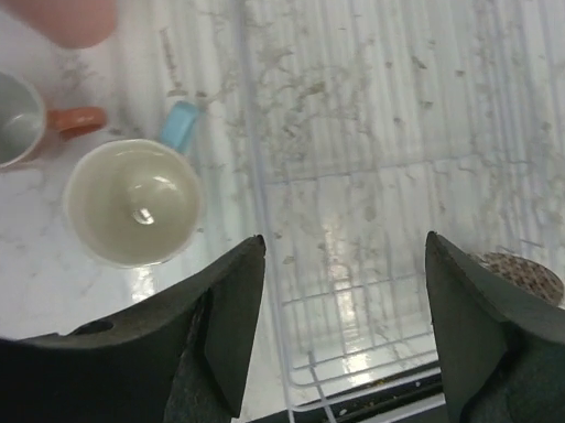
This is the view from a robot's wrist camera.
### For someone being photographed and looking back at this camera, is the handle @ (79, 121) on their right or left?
right

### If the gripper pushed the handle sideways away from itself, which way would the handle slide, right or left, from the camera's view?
left

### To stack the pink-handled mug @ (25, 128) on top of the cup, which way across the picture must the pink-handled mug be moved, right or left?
right

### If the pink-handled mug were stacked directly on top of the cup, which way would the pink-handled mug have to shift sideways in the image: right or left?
right

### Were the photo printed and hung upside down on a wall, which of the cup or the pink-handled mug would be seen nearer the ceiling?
the cup

